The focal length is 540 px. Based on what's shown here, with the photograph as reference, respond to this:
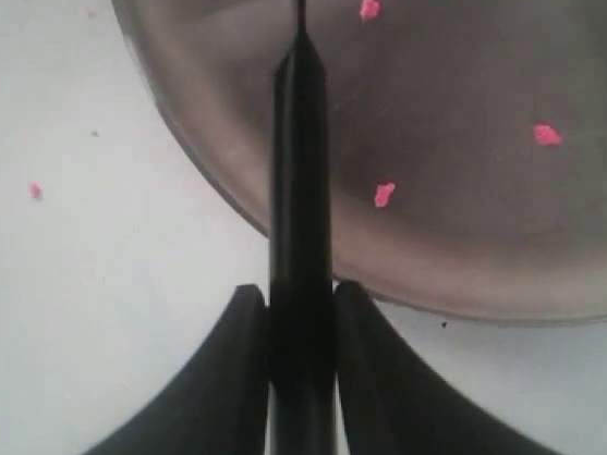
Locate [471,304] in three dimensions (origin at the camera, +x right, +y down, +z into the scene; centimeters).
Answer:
(5.3, 2.4, 17.5)

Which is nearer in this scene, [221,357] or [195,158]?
[221,357]

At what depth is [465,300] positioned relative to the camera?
175 millimetres

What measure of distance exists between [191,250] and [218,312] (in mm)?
26

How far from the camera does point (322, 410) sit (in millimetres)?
111

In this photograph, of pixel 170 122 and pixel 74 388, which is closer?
pixel 170 122

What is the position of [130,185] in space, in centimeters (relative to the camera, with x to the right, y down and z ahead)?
(-6.2, -1.5, 19.1)

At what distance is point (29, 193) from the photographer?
19.5 centimetres

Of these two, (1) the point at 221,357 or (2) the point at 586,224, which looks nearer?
(1) the point at 221,357

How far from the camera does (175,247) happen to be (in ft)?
0.643

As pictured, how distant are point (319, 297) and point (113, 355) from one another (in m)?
0.128

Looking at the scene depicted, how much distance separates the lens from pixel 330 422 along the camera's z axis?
11.2cm

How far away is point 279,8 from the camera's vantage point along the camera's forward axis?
16.6 cm

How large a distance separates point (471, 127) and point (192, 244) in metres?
0.104

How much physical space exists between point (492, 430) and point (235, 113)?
0.126m

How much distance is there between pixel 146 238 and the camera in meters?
0.196

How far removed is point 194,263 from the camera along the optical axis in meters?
0.197
